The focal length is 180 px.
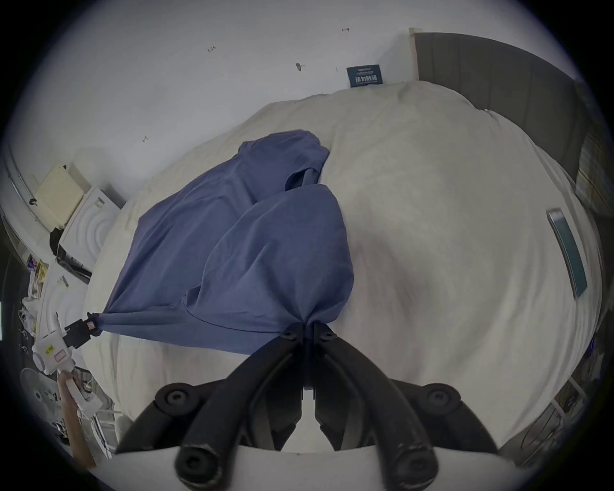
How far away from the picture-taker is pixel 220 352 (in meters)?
0.179

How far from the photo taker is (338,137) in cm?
33.8

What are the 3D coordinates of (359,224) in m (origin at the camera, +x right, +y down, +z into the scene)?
(0.065, -0.026, 0.216)

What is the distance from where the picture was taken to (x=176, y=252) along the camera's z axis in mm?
279

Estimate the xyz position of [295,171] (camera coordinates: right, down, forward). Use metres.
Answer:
(-0.018, -0.124, 0.287)

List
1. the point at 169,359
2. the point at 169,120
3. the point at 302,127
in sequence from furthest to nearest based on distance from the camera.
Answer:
the point at 169,120 > the point at 302,127 > the point at 169,359

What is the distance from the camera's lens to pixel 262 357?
0.233ft

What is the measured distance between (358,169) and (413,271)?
0.179 m

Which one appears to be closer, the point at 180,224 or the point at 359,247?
the point at 359,247

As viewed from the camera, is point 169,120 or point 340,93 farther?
point 169,120

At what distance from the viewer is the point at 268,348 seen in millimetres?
78

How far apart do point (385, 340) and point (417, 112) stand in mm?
504

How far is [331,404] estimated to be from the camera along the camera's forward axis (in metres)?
0.064

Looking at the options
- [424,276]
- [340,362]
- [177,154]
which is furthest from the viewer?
[177,154]

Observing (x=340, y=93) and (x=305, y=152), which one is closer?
(x=305, y=152)

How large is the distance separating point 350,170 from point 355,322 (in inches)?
8.80

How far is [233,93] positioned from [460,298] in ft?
3.568

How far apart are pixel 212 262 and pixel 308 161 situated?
0.728 ft

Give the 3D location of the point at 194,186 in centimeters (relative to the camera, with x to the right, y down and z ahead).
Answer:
(-28.4, -15.0, 38.8)

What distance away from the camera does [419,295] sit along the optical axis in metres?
0.155

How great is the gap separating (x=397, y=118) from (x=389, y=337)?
17.53 inches

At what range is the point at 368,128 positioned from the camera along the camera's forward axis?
0.327m

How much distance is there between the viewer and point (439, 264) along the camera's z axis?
0.162 m
